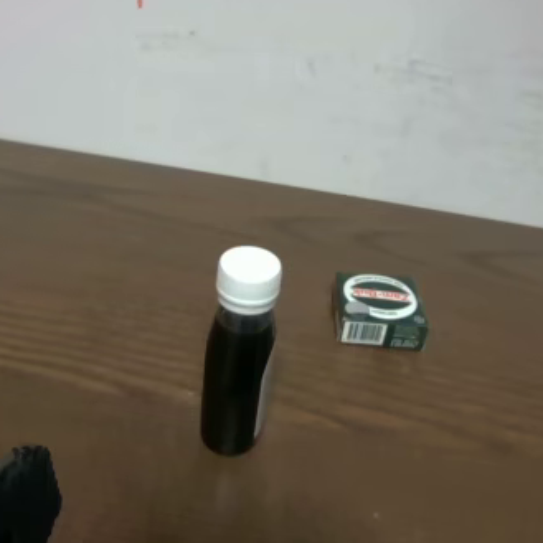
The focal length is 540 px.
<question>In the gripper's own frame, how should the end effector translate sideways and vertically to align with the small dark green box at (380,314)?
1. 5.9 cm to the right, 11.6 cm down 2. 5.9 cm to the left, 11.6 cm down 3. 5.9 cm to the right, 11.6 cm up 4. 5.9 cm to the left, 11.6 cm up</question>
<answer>1.</answer>
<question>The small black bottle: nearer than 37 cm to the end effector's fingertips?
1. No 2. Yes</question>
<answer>2.</answer>
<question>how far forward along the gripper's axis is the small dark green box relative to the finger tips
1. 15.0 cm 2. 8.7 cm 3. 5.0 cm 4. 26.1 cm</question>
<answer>4.</answer>
